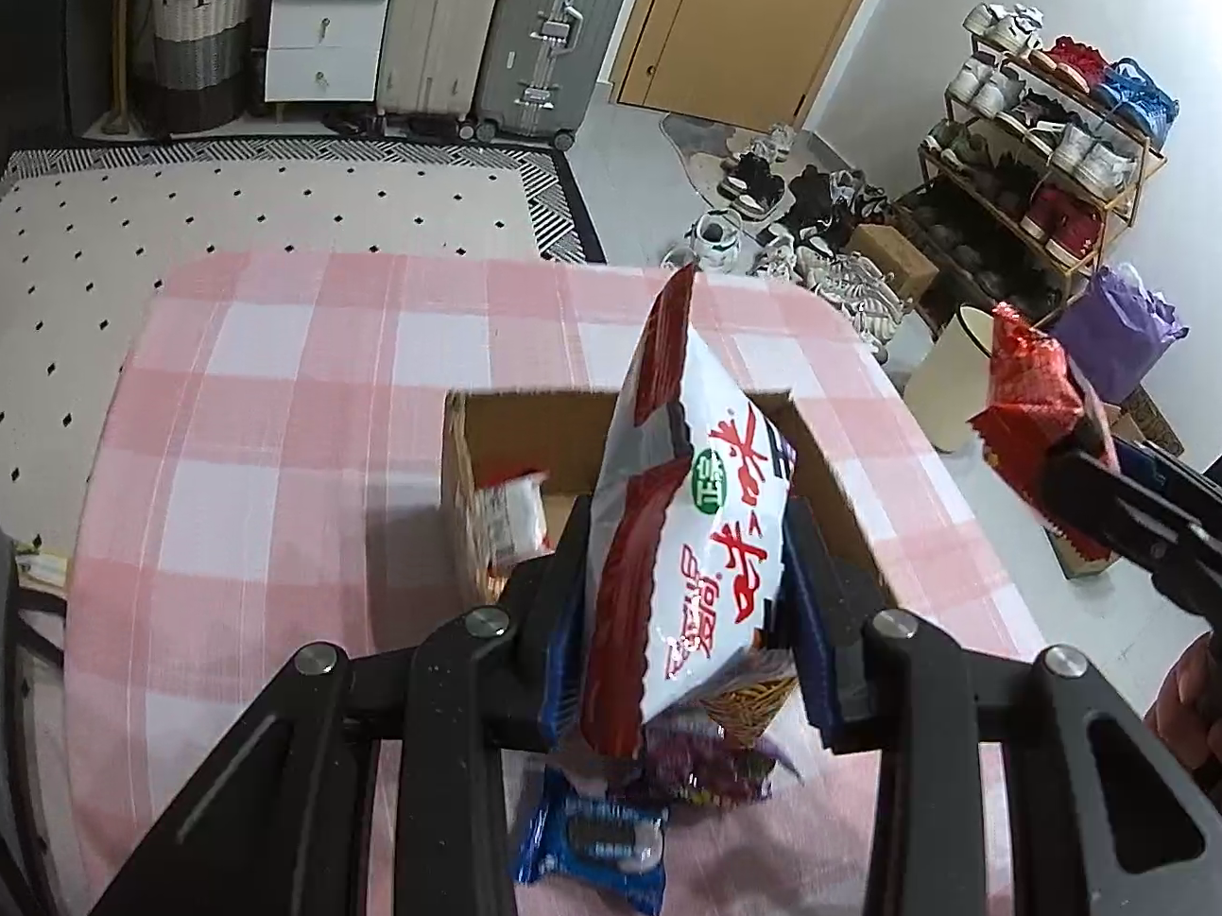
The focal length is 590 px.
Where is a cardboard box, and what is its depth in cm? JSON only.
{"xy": [909, 270], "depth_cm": 208.5}
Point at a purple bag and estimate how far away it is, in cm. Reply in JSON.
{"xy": [1114, 335], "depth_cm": 162.2}
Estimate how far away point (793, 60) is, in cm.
270.7
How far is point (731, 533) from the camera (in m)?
0.091
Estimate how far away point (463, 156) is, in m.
1.694
